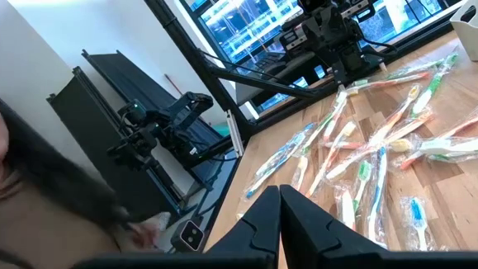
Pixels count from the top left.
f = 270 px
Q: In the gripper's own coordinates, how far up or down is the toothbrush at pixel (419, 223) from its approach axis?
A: down: 11.5 cm
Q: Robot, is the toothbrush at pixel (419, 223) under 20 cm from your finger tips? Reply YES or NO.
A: NO
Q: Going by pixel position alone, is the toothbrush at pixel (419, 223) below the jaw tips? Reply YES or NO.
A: YES
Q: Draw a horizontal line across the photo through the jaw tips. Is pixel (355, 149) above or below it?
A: above
